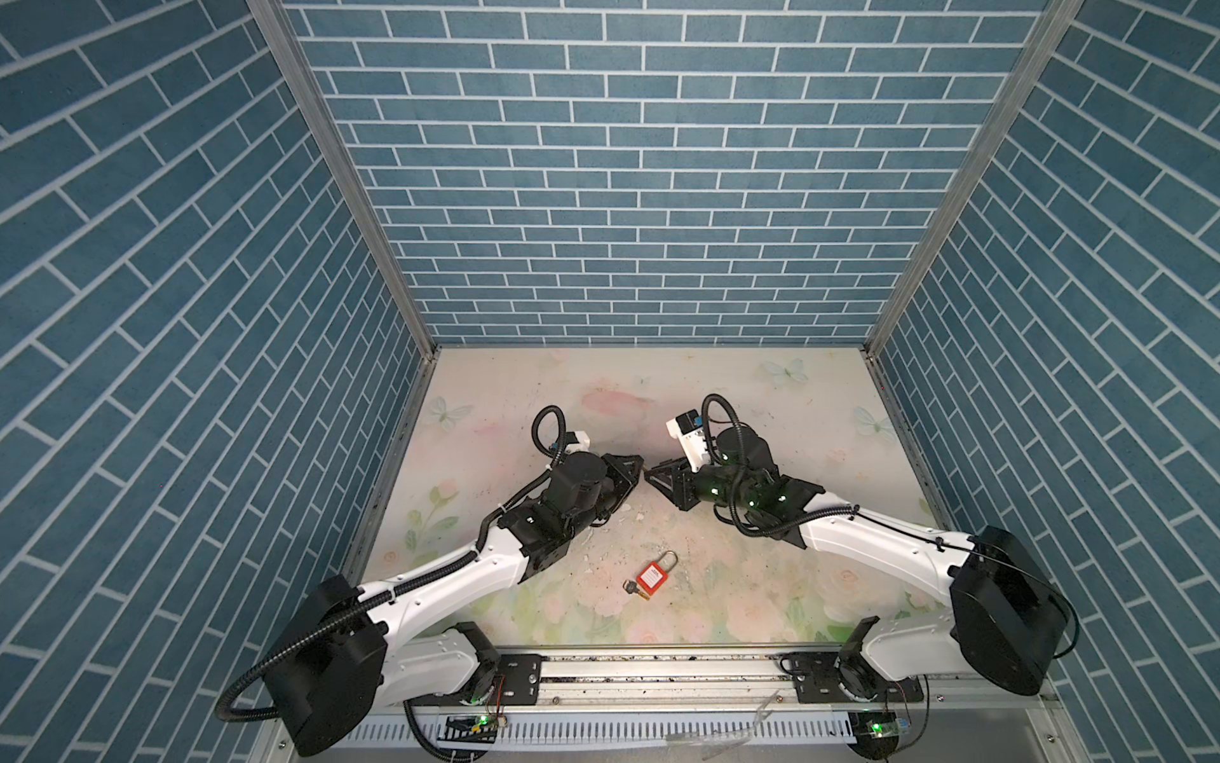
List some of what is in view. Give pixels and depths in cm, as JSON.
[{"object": "red safety padlock", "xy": [650, 580], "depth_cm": 83.8}]
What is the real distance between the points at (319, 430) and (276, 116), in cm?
52.1
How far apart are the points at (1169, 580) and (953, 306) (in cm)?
56.6
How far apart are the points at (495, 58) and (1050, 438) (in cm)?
108.6
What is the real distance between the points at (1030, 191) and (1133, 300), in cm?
27.2
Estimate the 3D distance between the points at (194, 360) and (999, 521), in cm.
128.1
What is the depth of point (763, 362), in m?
1.222
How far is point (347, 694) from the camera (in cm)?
40.8
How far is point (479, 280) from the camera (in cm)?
111.0
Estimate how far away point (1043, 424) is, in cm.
75.7
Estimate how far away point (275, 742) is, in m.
0.702
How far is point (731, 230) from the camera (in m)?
1.011
